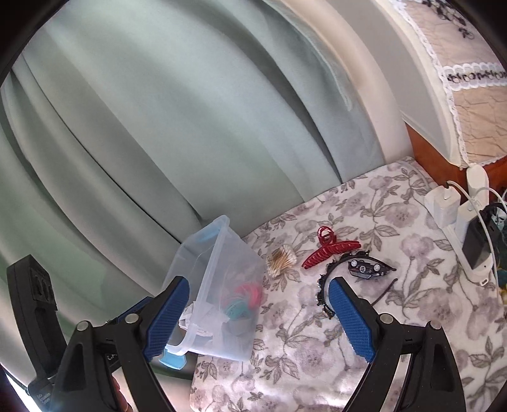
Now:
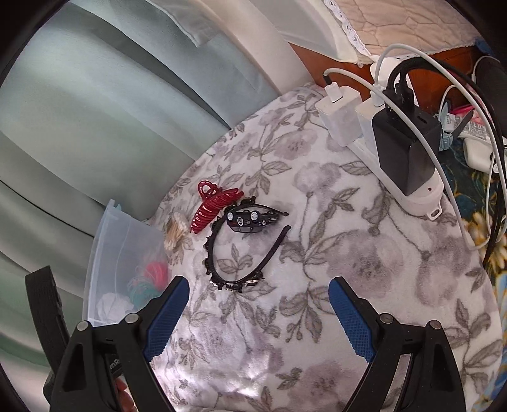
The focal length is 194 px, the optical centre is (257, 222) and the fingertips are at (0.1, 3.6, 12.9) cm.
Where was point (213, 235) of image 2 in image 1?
[327, 274]
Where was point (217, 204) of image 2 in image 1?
[336, 249]
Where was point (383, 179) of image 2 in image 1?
[460, 256]
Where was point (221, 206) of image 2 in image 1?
[338, 252]
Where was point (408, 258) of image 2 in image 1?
[465, 309]
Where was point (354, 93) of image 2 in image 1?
[458, 196]
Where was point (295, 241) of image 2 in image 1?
[398, 290]
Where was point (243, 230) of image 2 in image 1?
[360, 276]
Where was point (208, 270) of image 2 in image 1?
[319, 302]
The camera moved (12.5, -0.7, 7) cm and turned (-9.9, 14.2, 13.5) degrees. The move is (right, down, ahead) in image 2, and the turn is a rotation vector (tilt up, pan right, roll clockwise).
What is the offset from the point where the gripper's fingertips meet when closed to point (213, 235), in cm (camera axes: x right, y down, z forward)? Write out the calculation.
Match in image 1: (327, 274)
Lens distortion: too large to triangulate
Depth by eye: about 30.1 cm
Right of the camera = (x - centre x) * depth / focal length = (213 - 257) * 30.1 / 194 = -6.8 cm
Down from the camera = (y - centre y) * depth / focal length = (235 - 222) * 30.1 / 194 = 2.0 cm
From the fingertips = (right, down, depth) - fingertips = (-6.8, 2.0, 30.1) - (0.1, 3.6, 12.9) = (-6.9, -1.6, 17.2) cm
Between the fingers? no
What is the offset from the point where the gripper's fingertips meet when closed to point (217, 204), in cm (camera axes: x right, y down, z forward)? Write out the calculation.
Match in image 1: (336, 249)
Lens distortion: too large to triangulate
Depth by eye: about 30.2 cm
Right of the camera = (x - centre x) * depth / focal length = (217 - 257) * 30.2 / 194 = -6.2 cm
Down from the camera = (y - centre y) * depth / focal length = (204 - 222) * 30.2 / 194 = -2.8 cm
From the fingertips = (right, down, depth) - fingertips = (-6.2, -2.8, 30.2) - (0.1, 3.6, 12.9) = (-6.3, -6.4, 17.3) cm
Between the fingers? no
